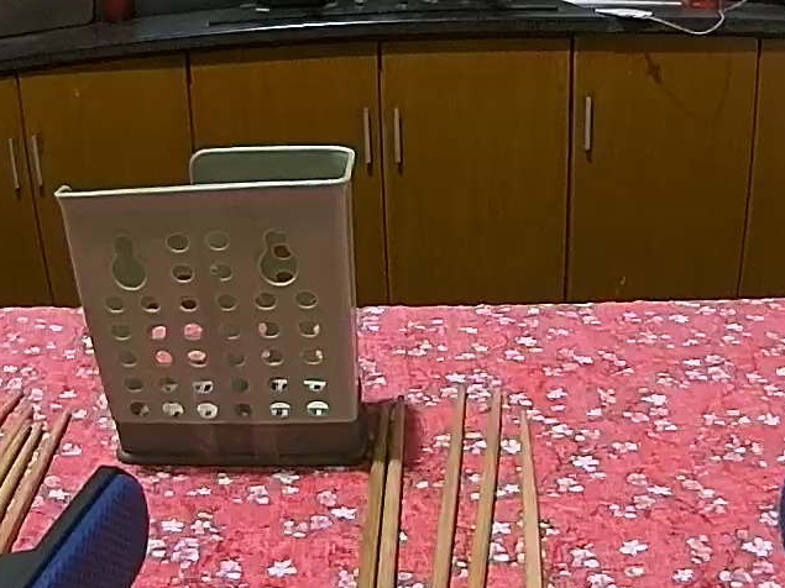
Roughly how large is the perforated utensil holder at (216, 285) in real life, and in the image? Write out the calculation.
Real span ≈ 15.8 cm
Opposite edges: (204, 150), (221, 465)
Span in pixels = √((221 - 204)² + (465 - 150)²) = 315 px
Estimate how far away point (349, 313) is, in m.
0.338
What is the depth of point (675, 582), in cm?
28.0
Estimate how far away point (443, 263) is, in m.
1.607
